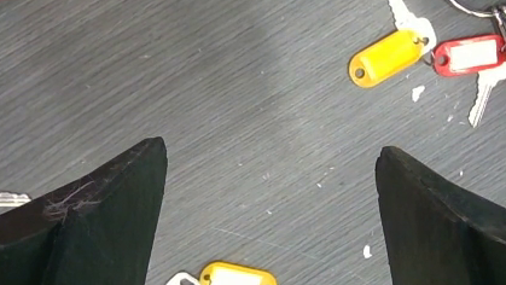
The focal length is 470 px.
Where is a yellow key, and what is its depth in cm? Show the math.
Position in the image: (393, 53)
Endpoints: (350, 78), (421, 38)
Apparent size = √((421 − 350)² + (78 − 38)²) = 81 px
True size ≈ 4.8 cm
Depth = focal length × true size / apparent size = 470 × 4.8 / 81 = 27.9 cm
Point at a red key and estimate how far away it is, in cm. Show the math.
Position in the image: (467, 56)
Endpoints: (466, 38), (472, 72)
Apparent size = √((472 − 466)² + (72 − 38)²) = 35 px
True size ≈ 2.2 cm
Depth = focal length × true size / apparent size = 470 × 2.2 / 35 = 29.5 cm
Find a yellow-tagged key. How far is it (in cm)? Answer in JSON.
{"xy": [237, 283], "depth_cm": 28.8}
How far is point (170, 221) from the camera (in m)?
0.28
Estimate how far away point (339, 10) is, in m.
0.28
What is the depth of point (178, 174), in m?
0.28
